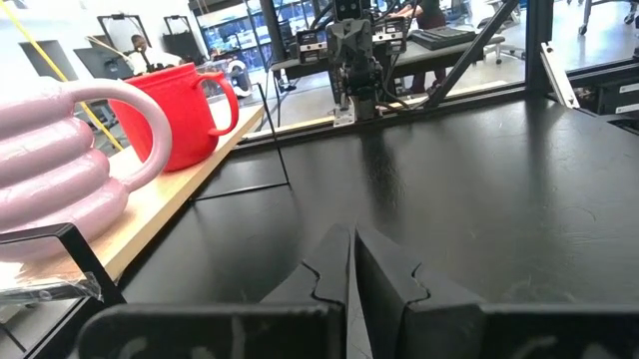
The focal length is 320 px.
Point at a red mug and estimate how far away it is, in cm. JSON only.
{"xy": [172, 86], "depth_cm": 28.7}
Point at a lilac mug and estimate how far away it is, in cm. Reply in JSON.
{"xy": [58, 188], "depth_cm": 19.7}
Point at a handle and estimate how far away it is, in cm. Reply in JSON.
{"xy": [101, 88], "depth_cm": 22.7}
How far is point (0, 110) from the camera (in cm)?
17.8
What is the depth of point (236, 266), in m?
0.406
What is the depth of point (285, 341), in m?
0.036
